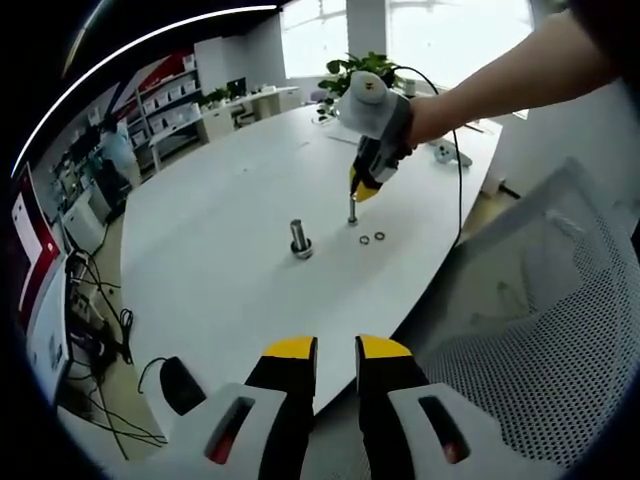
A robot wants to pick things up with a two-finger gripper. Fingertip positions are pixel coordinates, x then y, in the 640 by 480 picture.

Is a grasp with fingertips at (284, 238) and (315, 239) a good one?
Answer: Yes

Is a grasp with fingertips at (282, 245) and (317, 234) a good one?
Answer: Yes

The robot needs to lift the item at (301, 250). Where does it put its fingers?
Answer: [[284, 243], [315, 233]]

